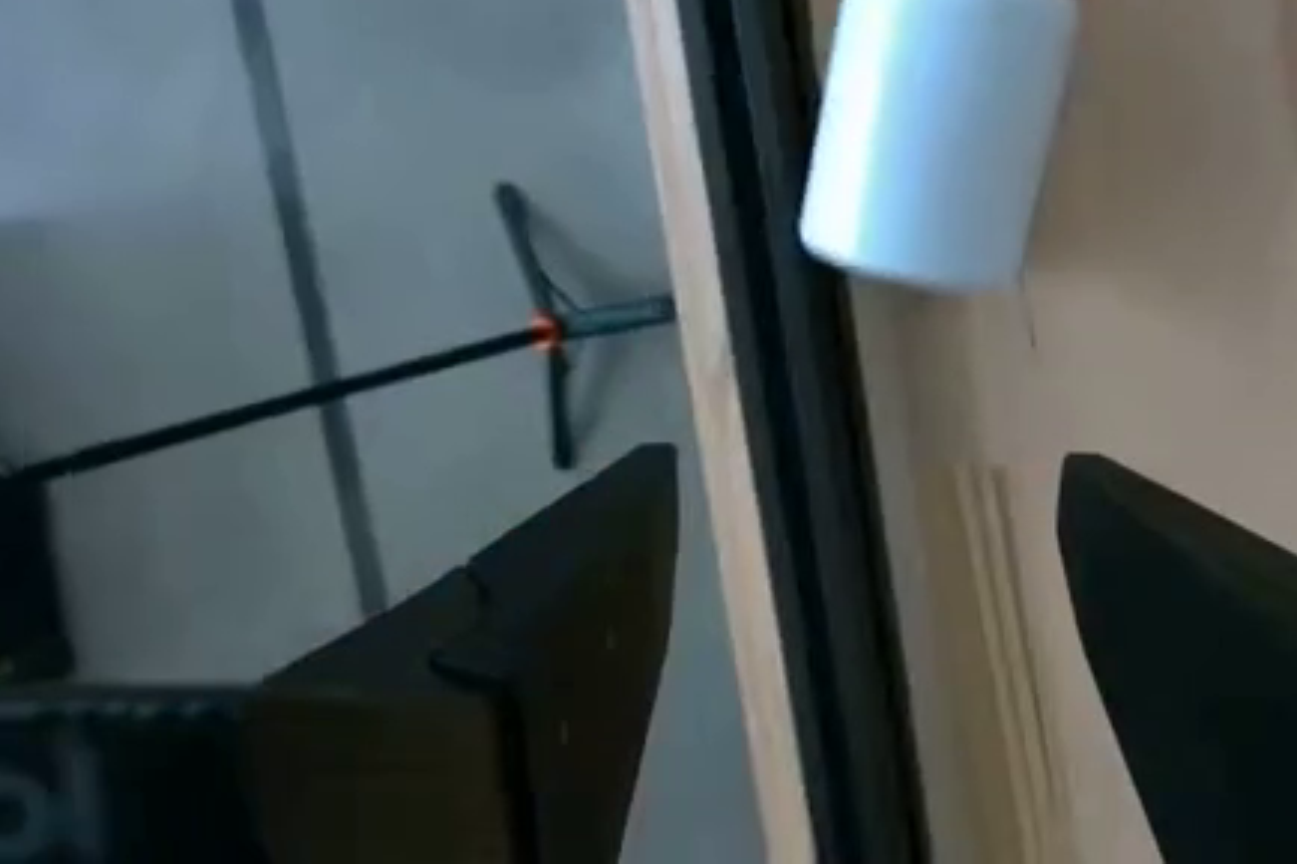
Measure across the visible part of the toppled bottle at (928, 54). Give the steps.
Physical size ≈ 4.0 cm
Edge pixels: (832, 36), (1067, 80)
Size in the image = √((1067 - 832)² + (80 - 36)²) = 239 px
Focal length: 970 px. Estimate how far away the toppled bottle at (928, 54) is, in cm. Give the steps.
Depth = focal length × physical size / size in the image = 970 × 4.0 / 239 = 16.2 cm
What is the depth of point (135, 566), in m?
1.98
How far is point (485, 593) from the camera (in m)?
0.07
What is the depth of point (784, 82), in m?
0.19
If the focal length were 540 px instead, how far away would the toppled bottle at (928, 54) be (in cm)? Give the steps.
Depth = focal length × physical size / size in the image = 540 × 4.0 / 239 = 9.0 cm
